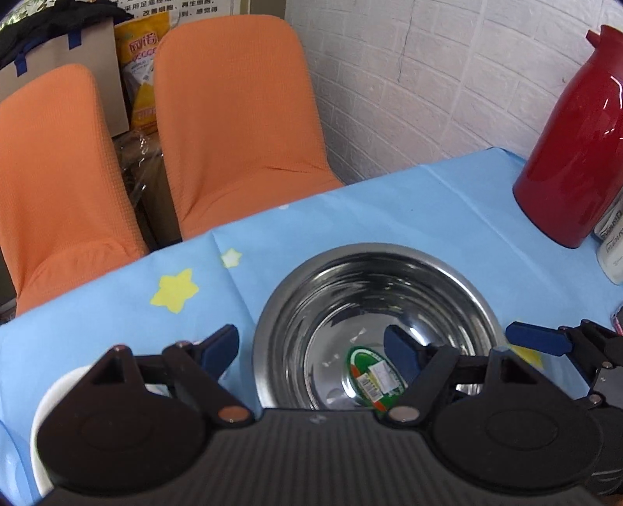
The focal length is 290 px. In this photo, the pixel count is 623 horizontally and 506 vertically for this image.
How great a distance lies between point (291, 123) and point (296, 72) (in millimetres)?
132

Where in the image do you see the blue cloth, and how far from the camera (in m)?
[389, 210], 0.279 m

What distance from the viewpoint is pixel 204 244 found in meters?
0.23

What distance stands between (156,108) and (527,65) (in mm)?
708

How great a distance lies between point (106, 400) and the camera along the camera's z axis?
2.11 inches

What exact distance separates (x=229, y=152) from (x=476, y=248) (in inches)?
21.98

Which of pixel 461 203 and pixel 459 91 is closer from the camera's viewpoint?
pixel 461 203

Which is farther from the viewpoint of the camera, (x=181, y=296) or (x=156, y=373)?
(x=181, y=296)

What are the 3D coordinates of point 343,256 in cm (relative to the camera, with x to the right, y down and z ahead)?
(1.2, -0.1, 16.1)

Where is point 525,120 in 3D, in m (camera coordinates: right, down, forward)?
(0.348, -0.236, 0.361)

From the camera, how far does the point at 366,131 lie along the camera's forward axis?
735mm

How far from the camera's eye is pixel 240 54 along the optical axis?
1.659ft

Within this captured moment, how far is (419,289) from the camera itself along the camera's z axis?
0.17m

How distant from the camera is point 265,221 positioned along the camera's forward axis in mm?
254

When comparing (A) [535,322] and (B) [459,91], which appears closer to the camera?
(A) [535,322]

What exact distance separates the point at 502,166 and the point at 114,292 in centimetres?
52.9

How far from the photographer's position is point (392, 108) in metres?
0.62

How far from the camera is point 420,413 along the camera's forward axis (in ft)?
0.20

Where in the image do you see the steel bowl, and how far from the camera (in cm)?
(376, 327), 17.5 cm
